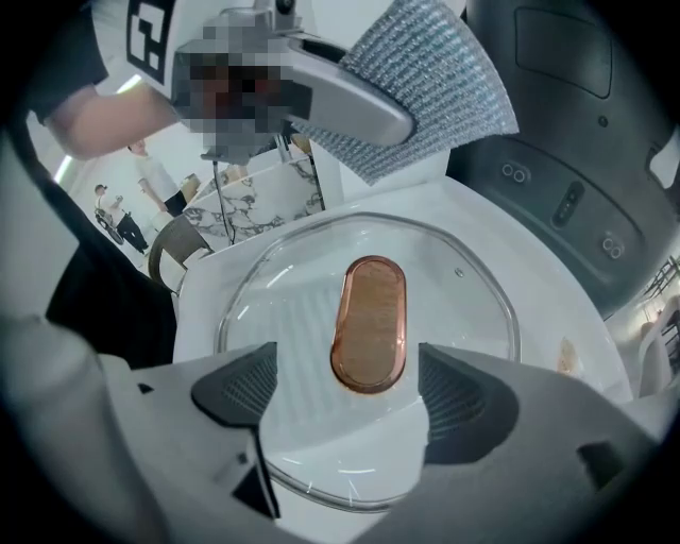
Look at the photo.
- Distance between the handle located at 369,322 and the lid located at 468,309 please
Tell me briefly.
- They're about 15.6 cm apart.
- Distance between point 286,239 and point 312,304 please
Tell me briefly.
- They're about 9.4 cm apart.
- Distance between point 384,264 and point 350,192 please
Tell me briefly.
- They're about 20.3 cm apart.
- Distance between point 255,232 and point 394,271 please
Tell me briefly.
- They're about 61.9 cm apart.
